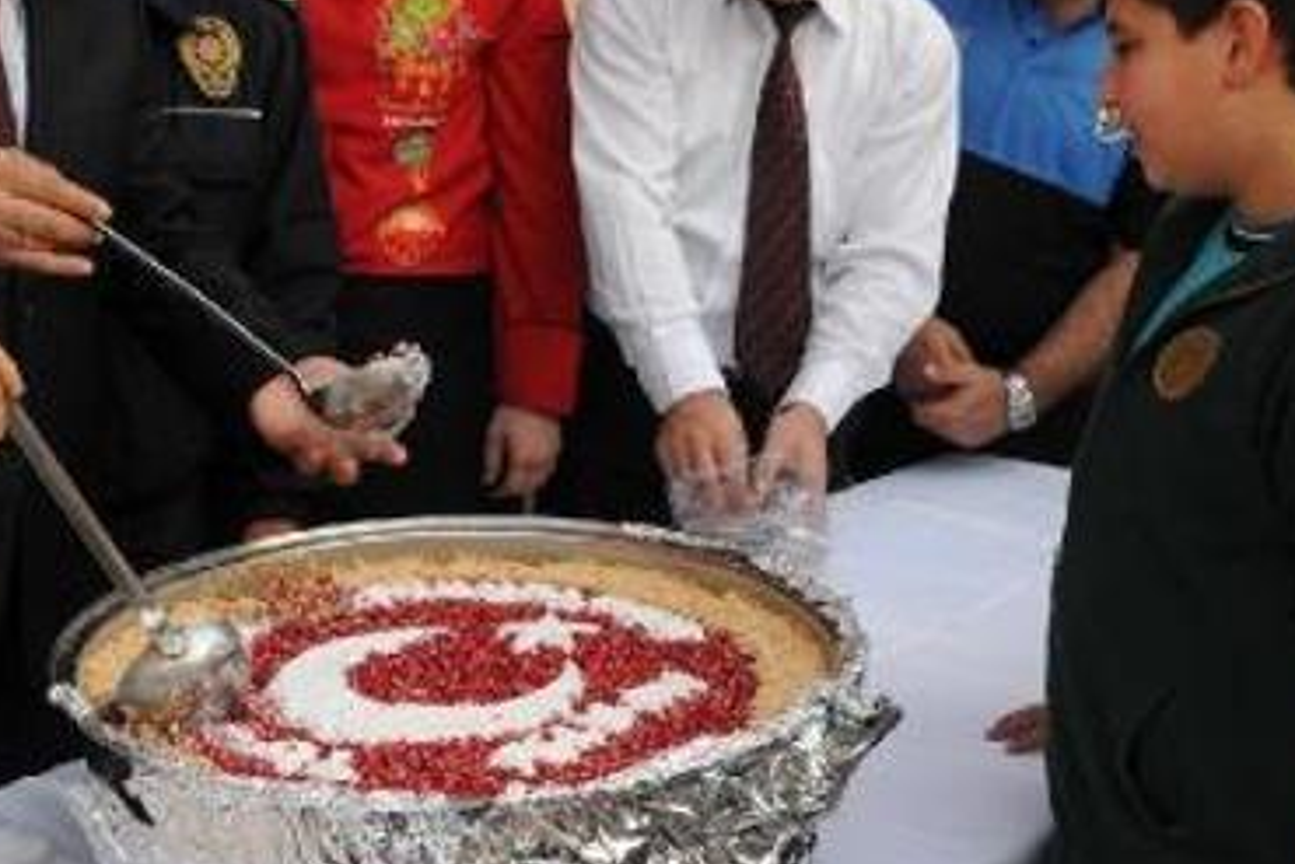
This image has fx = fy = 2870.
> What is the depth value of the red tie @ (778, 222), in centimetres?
Its depth is about 300.5 centimetres.
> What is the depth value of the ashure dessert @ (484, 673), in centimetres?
Its depth is about 212.8 centimetres.
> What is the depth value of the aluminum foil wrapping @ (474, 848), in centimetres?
Its depth is about 183.6 centimetres.
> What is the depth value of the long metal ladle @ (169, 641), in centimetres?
Its depth is about 207.8 centimetres.
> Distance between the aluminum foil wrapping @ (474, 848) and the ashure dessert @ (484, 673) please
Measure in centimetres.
Roughly 30.1 centimetres.
